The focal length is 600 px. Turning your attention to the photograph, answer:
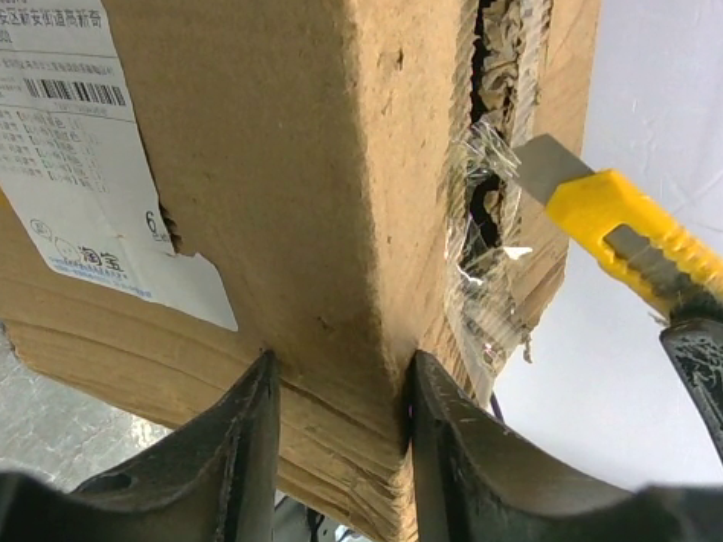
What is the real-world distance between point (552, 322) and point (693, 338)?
2.023ft

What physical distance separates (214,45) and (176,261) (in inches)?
2.34

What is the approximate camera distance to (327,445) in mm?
159

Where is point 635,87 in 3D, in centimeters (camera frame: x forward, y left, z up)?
(59.7, -27.1, 18.1)

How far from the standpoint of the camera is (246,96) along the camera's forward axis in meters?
0.102

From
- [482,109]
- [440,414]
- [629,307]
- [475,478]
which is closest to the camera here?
[475,478]

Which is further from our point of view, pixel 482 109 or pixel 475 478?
pixel 482 109

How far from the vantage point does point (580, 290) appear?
2.343 ft

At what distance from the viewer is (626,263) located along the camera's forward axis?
161 mm

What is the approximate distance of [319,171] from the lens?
0.340 feet

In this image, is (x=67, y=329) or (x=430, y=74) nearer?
(x=430, y=74)

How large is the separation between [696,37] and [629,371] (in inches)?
14.68

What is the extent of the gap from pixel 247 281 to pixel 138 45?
52 mm

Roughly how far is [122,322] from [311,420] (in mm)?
66

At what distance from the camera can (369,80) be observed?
0.093 meters

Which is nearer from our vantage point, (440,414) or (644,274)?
(440,414)

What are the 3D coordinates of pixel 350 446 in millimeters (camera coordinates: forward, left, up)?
(154, 3, -46)

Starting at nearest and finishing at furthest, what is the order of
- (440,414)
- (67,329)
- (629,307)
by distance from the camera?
(440,414)
(67,329)
(629,307)

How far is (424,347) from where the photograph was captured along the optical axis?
0.146 m

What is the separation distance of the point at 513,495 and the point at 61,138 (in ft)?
0.407

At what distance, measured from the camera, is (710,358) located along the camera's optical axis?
0.509ft

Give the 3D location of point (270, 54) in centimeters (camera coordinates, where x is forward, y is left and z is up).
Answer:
(9.4, 1.4, 3.4)

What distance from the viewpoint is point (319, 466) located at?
169 mm
